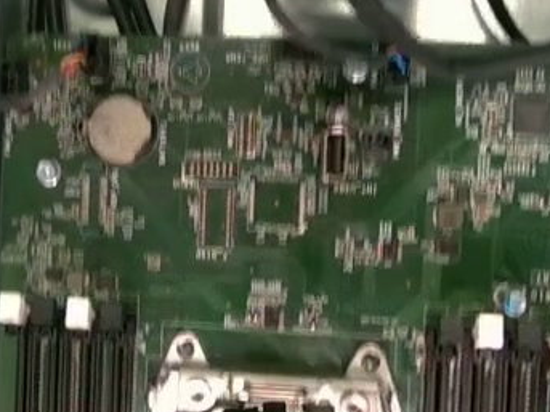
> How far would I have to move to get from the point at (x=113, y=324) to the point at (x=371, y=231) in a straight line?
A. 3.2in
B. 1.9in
A.
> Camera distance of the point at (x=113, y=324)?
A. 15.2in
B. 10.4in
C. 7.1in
C.
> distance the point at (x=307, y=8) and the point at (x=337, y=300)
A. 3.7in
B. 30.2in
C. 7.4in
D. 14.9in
A.
